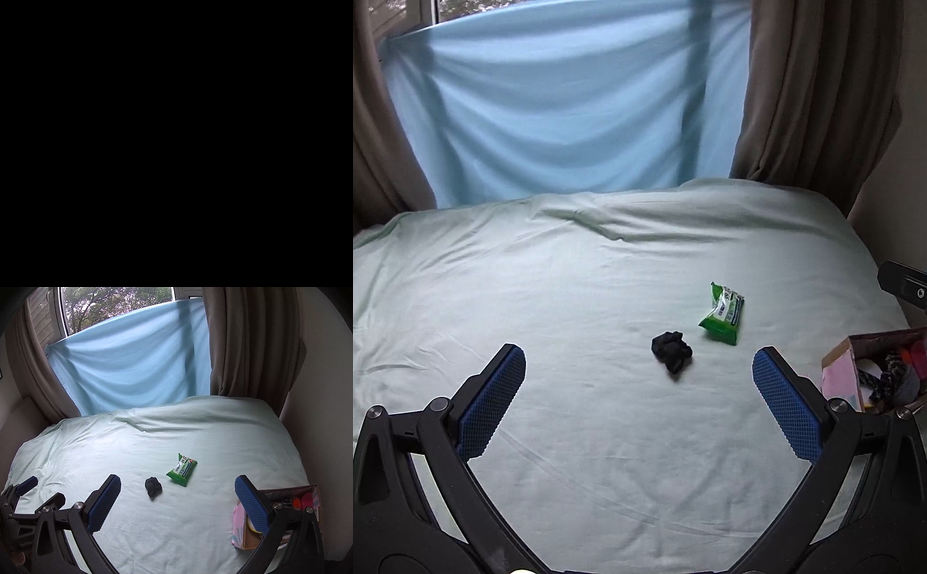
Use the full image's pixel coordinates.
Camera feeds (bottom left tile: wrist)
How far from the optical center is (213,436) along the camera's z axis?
0.520 meters

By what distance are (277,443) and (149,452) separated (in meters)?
0.524

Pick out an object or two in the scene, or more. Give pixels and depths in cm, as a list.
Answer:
- wipes packet (182, 473): 41.1 cm
- cardboard box (239, 525): 25.2 cm

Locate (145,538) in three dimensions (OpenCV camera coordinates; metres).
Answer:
(-0.087, 0.291, 0.305)

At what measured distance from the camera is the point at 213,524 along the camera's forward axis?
1.039 ft

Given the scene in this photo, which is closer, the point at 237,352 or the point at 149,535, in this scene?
the point at 149,535

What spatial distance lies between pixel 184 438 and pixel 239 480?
43.4cm

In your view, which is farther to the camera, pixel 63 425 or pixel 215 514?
pixel 63 425

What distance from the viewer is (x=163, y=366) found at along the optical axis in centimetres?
73.6

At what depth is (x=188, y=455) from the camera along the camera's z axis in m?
0.480

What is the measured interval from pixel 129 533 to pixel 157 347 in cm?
86.2

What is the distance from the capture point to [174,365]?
2.396 ft

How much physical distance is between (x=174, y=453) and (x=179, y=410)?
20.5 cm

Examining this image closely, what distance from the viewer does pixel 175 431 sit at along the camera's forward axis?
56.2 cm

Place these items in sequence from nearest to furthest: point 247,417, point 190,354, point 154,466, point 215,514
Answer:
point 215,514 < point 154,466 < point 247,417 < point 190,354

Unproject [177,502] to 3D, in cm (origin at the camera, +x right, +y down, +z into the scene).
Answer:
(0.3, 19.7, 37.7)

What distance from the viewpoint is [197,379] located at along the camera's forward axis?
79.5 cm

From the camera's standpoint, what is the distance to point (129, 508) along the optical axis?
372mm
